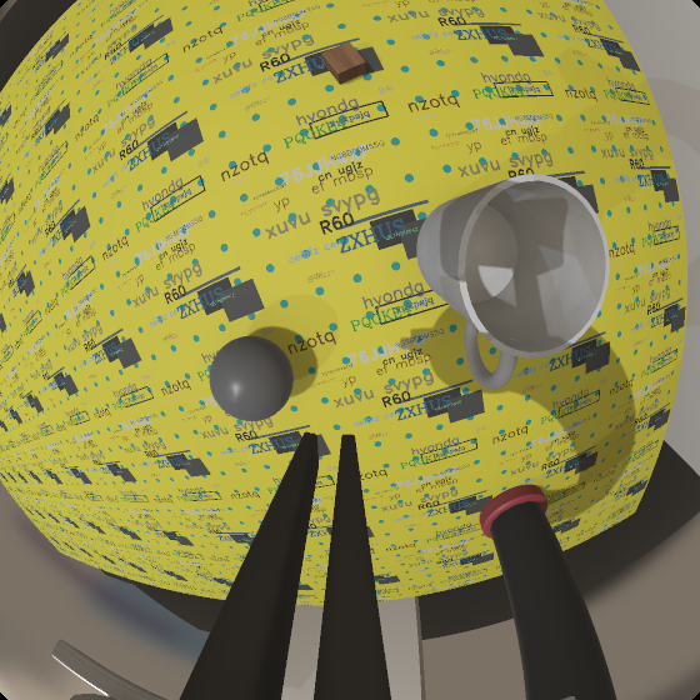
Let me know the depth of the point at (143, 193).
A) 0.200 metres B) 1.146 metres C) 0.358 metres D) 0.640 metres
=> A
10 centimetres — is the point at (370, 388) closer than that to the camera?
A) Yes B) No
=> B
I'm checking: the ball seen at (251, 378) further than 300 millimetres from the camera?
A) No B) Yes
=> A
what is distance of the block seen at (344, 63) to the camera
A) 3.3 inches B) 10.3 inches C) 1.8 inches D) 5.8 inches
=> D
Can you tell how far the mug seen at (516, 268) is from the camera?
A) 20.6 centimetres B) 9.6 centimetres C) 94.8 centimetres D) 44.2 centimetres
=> A
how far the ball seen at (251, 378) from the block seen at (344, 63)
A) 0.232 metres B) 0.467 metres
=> A
